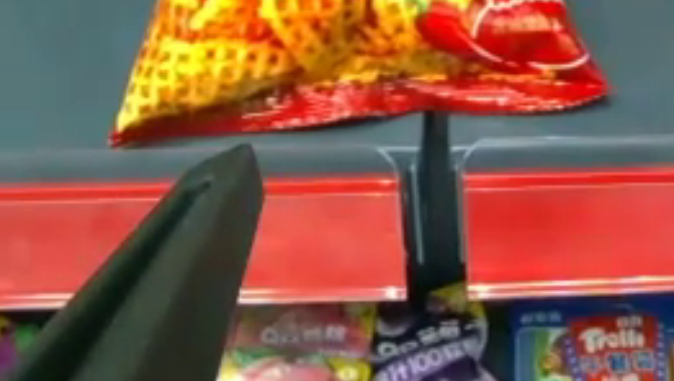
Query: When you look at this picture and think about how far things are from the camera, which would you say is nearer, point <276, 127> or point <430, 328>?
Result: point <276, 127>
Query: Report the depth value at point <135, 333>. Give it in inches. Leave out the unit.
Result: 3.6
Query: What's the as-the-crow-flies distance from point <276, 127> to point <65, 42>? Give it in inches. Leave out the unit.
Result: 4.1
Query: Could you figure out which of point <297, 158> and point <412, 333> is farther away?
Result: point <412, 333>
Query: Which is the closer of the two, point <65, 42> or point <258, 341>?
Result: point <65, 42>
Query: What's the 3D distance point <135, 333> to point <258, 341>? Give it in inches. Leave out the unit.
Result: 23.6
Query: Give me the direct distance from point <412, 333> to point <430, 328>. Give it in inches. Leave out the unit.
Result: 0.6
